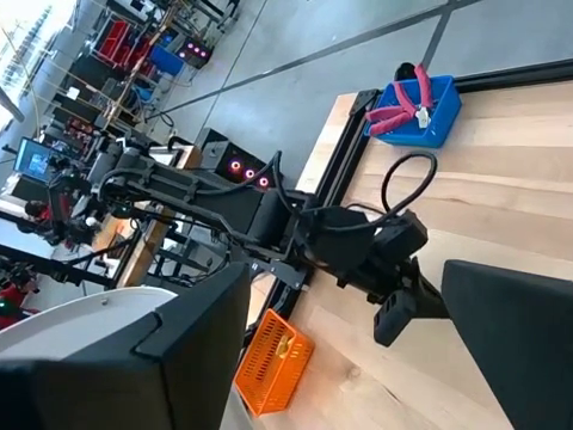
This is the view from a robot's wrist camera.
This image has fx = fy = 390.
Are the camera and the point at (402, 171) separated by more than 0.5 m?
Yes.

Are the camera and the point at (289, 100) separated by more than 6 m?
No.

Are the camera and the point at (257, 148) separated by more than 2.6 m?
Yes.

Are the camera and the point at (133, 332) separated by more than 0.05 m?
Yes.

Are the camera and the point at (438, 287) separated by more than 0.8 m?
No.

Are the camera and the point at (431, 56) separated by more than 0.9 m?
Yes.

